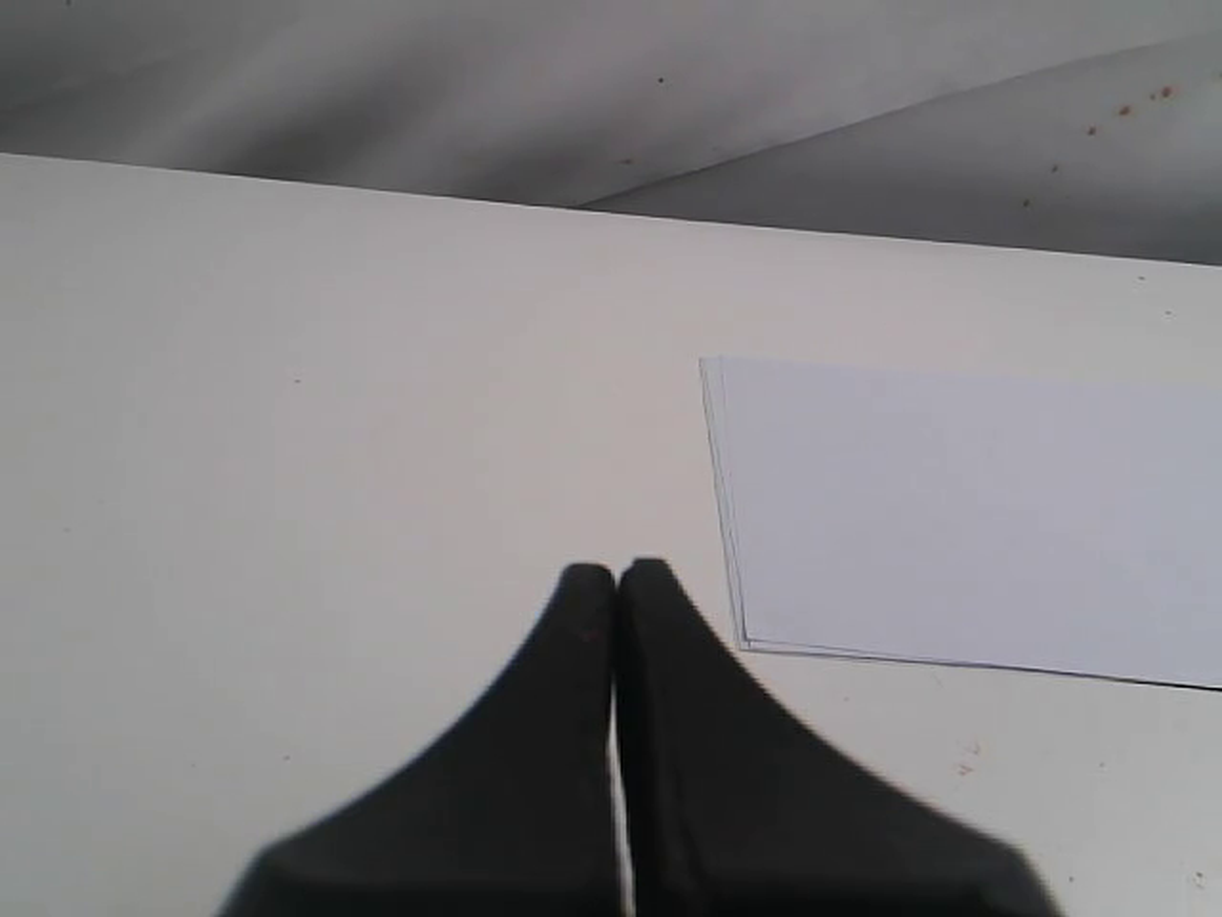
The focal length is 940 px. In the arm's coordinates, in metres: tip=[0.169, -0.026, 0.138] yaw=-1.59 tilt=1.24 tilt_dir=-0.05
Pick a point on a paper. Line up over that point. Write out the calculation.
Paper: pixel (969, 520)
Spot straight below the gripper: below the picture
Error right in the picture ≈ 0.178 m
Error up in the picture ≈ 0.223 m
Picture right, in the arm's axes = (cos(yaw), sin(yaw)) = (cos(-1.59), sin(-1.59)) = (-0.019, -1.000)
Picture up, in the arm's axes = (-sin(yaw), cos(yaw)) = (1.000, -0.019)
Move = error right × picture right + error up × picture up = 0.178 × (-0.019, -1.000) + 0.223 × (1.000, -0.019) = (0.220, -0.182) m
Goal = tip + move = (0.169, -0.026) + (0.220, -0.182) = (0.389, -0.208) m
Length of the move = √(0.220² + (-0.182)²) = 0.286 m
Lined up to begin with (within 0.02 m)? 0.286 ≥ 0.02, so no
